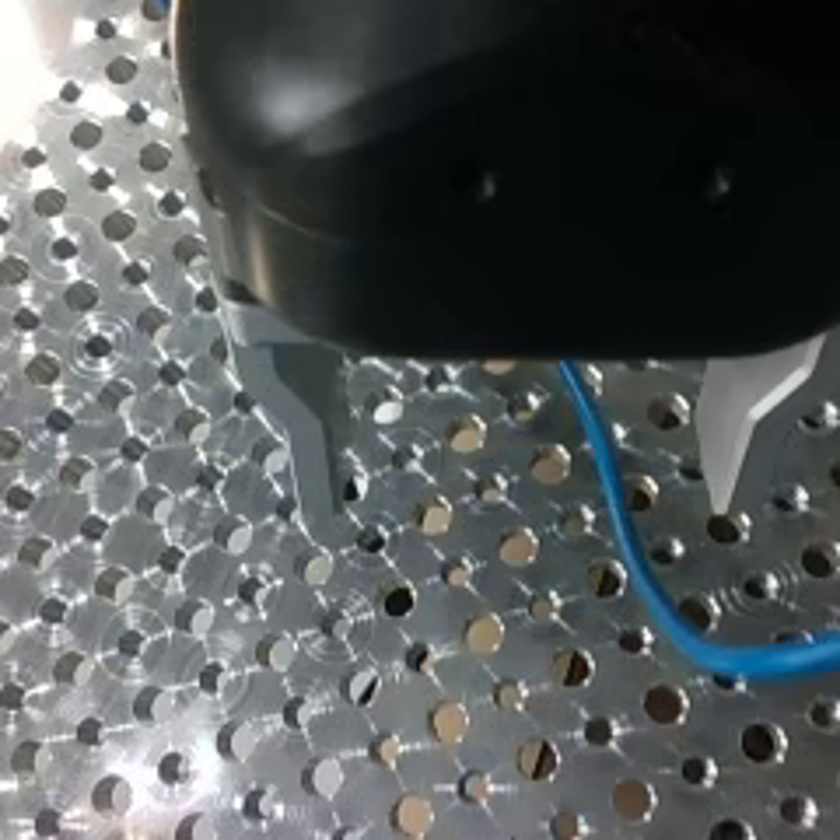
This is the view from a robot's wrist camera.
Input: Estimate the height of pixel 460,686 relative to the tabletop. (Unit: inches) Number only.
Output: 0.0
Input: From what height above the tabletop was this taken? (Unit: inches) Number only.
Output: 8.9
